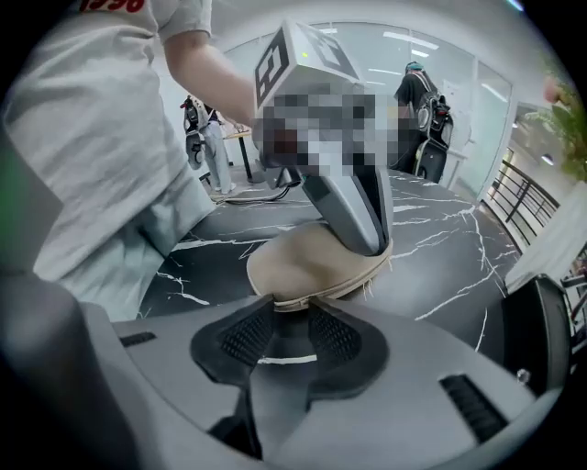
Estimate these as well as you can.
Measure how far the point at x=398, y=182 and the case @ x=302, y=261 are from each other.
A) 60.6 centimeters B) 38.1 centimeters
B)
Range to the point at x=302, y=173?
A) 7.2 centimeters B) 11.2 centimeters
B)
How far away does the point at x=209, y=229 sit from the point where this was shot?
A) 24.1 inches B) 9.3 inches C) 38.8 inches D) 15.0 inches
B)
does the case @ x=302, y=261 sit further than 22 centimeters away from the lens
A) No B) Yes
A)
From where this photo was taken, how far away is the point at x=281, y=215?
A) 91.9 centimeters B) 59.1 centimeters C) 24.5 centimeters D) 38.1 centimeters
C)
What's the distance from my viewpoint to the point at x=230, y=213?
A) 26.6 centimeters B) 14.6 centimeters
A)
